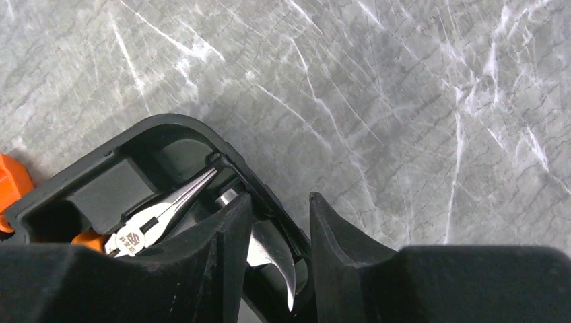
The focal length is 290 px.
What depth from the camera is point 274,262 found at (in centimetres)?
15.5

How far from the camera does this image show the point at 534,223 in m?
0.188

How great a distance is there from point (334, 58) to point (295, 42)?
0.080ft

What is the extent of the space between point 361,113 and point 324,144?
0.096ft

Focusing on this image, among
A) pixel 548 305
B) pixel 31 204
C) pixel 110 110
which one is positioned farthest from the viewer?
pixel 110 110

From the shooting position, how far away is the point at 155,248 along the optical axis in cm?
7.6

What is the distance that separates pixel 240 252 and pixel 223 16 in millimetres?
132

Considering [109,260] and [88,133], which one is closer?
[109,260]

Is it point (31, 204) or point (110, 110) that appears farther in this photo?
point (110, 110)

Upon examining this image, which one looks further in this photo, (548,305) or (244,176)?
(244,176)

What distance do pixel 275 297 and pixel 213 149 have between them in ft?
0.289

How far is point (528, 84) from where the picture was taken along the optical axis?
0.178 meters

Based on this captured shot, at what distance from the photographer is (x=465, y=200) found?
0.184 metres

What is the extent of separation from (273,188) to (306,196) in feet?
0.070

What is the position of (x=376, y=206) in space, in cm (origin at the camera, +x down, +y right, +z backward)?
(2.9, 5.3, -18.2)

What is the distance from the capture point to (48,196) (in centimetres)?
13.9

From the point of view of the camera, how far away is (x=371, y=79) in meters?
0.174

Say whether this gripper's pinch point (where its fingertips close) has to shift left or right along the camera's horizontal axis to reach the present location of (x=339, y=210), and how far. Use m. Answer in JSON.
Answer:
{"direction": "right", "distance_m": 0.036}

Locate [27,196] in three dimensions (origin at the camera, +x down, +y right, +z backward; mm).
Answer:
(18, -127, -139)

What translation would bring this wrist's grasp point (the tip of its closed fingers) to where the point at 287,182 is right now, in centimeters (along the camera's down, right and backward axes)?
(-0.5, 0.4, -2.9)

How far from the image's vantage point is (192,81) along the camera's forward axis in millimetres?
169

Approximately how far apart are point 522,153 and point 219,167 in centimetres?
18.6

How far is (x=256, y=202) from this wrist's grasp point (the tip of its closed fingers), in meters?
0.013

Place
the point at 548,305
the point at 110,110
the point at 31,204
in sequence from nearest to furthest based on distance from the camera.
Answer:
1. the point at 548,305
2. the point at 31,204
3. the point at 110,110

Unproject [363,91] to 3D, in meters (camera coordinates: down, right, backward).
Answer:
(-0.041, 0.043, -0.174)

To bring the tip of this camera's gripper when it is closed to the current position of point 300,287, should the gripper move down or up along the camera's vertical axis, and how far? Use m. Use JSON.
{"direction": "down", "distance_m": 0.052}

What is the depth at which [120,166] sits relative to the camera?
0.145 m
